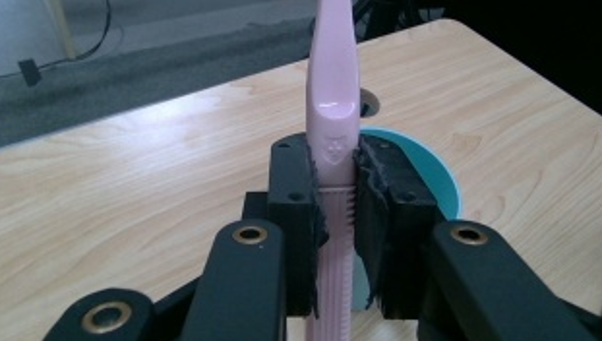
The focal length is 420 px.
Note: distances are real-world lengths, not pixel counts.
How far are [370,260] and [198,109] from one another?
345 mm

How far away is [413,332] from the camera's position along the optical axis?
29.0 centimetres

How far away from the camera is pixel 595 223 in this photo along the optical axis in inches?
15.14

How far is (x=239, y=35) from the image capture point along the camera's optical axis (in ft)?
5.459

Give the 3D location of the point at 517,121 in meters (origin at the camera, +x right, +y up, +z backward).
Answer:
(0.240, 0.055, -0.469)

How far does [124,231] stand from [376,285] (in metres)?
0.267

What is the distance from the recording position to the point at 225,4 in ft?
5.905

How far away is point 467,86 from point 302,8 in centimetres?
153.8

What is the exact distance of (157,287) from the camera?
0.283 m

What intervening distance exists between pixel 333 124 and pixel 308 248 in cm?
3.0

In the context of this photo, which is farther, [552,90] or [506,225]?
[552,90]

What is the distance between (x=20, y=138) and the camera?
1173 mm

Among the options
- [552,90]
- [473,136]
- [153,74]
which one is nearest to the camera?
[473,136]

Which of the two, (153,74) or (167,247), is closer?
(167,247)

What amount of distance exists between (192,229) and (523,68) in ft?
1.534

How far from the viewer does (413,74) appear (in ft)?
1.633

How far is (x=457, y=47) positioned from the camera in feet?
1.821

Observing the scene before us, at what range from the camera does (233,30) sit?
168.4 cm

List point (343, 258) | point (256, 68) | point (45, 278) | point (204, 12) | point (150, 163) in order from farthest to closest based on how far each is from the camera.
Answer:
point (204, 12) → point (256, 68) → point (150, 163) → point (45, 278) → point (343, 258)

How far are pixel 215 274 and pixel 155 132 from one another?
0.338 metres

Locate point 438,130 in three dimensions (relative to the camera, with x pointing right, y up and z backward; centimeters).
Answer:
(14.2, 4.1, -43.7)

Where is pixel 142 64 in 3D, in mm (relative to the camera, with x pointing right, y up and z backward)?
(-560, 372, -1459)
